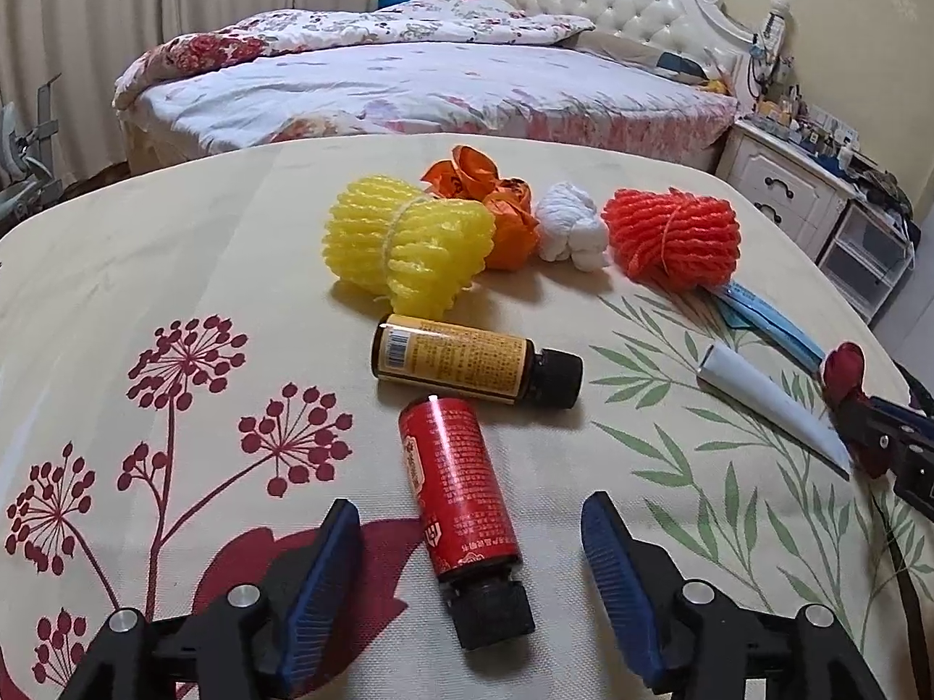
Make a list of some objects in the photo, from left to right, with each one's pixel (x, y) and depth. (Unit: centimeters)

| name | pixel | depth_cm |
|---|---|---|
| yellow foam net | [403, 244] | 15.4 |
| yellow bottle | [468, 361] | 14.4 |
| orange plastic bag | [470, 174] | 19.9 |
| red bottle | [470, 541] | 10.5 |
| white cloth bundle | [570, 225] | 19.5 |
| white tube | [722, 368] | 16.7 |
| white nightstand | [805, 200] | 116.0 |

